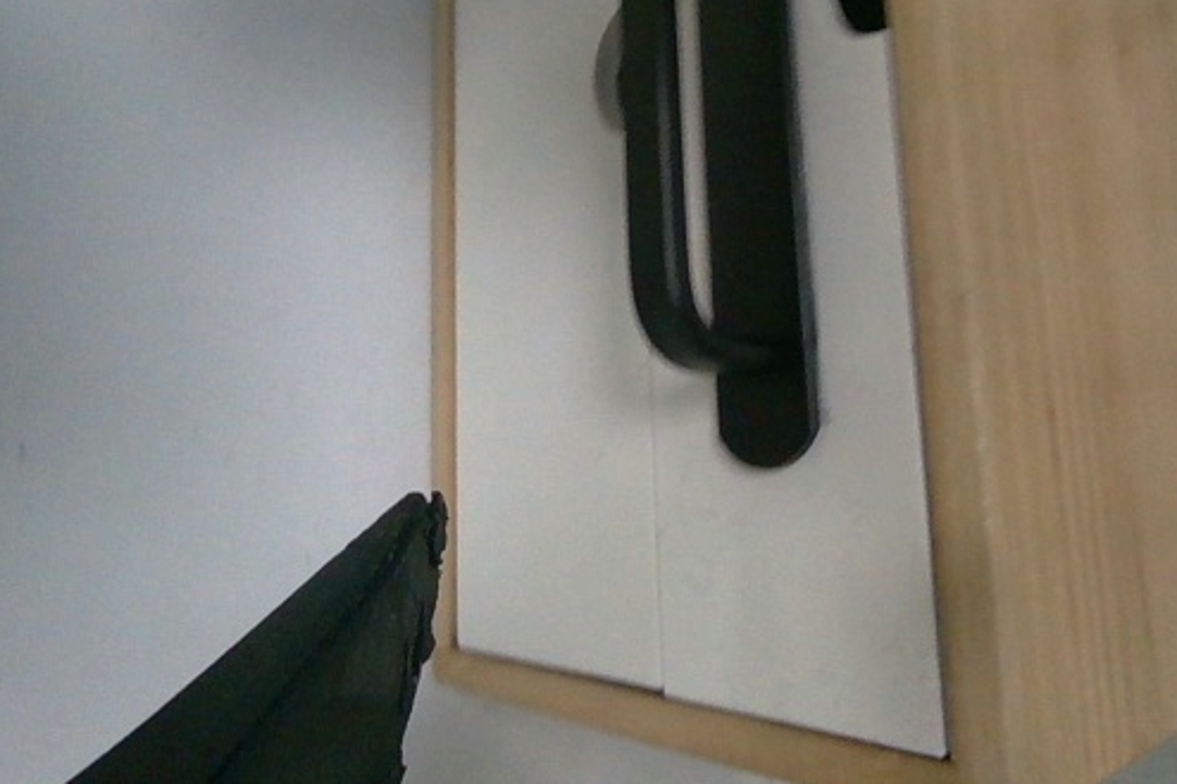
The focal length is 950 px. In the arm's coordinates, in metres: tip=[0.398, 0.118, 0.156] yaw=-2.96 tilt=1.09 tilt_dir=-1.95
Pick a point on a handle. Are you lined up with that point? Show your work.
Handle: pixel (713, 60)
Going straight down, the gripper lands at: (111, 547)
Offset right in the image ≈ 0.052 m
Offset up in the image ≈ 0.102 m
Image right, in the arm's axes = (cos(yaw), sin(yaw)) = (cos(-2.96), sin(-2.96)) = (-0.984, -0.181)
Image up, in the arm's axes = (-sin(yaw), cos(yaw)) = (0.181, -0.984)
Move = offset right × image right + offset up × image up = 0.052 × (-0.984, -0.181) + 0.102 × (0.181, -0.984) = (-0.033, -0.110) m
Goal = tip + move = (0.398, 0.118) + (-0.033, -0.110) = (0.365, 0.008) m
Distance to move = √((-0.033)² + (-0.110)²) = 0.115 m
Lined up (within 0.02 m)? 0.115 ≥ 0.02, so no
